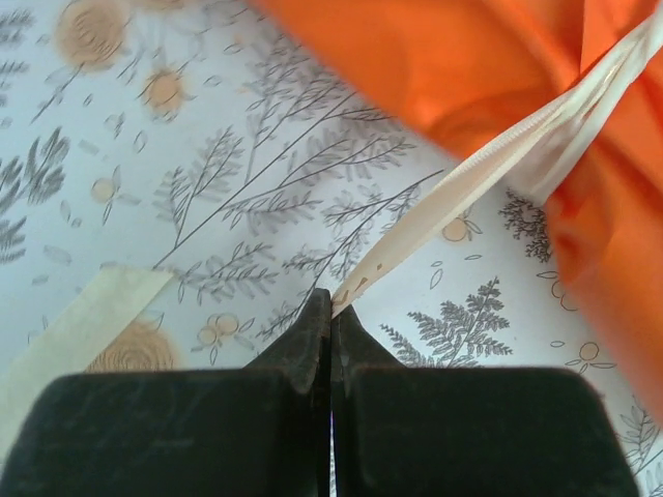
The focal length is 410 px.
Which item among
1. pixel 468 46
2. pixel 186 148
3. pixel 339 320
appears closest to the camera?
pixel 339 320

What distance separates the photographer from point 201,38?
0.166 m

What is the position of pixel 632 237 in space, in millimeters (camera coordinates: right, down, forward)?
(107, -4, 141)

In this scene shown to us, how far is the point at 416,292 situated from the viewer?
17.3 cm

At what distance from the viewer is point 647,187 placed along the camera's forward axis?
142mm

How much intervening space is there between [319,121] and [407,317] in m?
0.091

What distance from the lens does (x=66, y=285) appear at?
0.175 metres

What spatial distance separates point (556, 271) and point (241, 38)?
16.4cm

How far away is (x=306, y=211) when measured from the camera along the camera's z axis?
0.171 meters

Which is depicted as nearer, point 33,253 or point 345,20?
point 345,20

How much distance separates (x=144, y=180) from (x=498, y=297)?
15.9cm

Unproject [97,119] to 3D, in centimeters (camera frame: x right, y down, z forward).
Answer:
(-9.7, -5.5, 16.9)

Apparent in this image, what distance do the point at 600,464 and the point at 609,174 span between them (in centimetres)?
14.9

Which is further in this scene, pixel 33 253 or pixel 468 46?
pixel 33 253

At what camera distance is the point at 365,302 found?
0.571 ft

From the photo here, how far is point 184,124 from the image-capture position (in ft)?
0.554

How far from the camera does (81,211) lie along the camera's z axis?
0.566 ft

